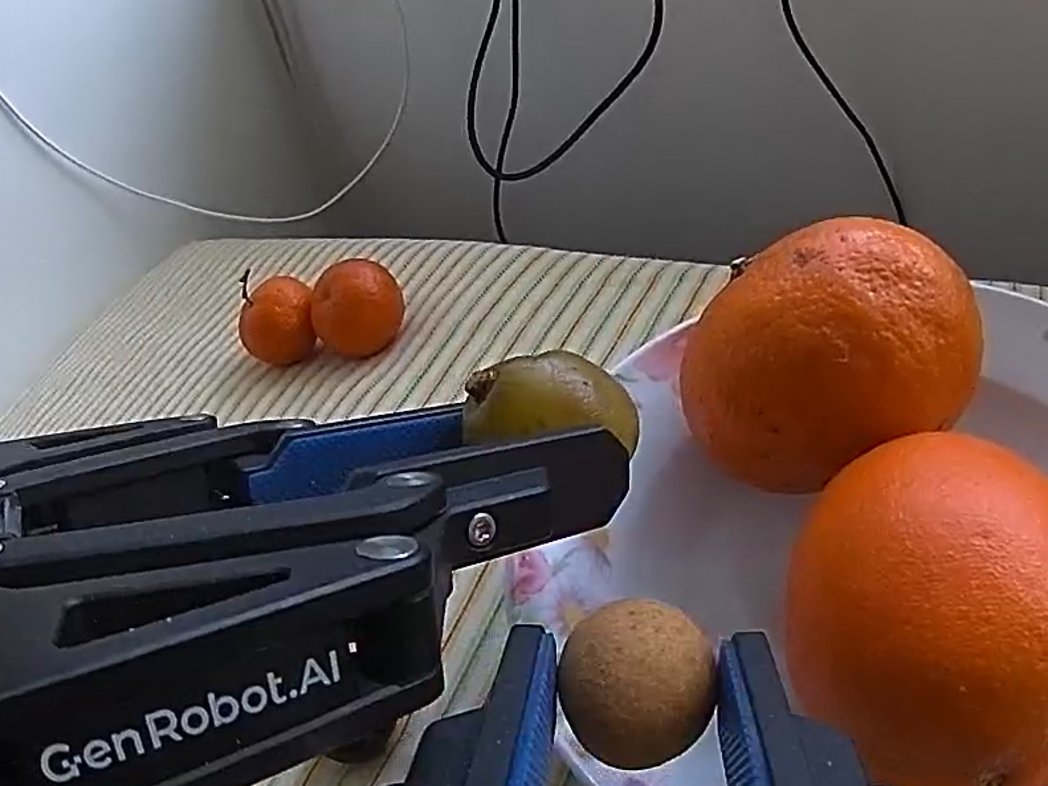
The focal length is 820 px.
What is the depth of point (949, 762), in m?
0.115
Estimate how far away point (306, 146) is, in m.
0.547
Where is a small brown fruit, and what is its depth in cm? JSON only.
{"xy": [636, 684], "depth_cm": 11.2}
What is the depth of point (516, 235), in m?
0.532
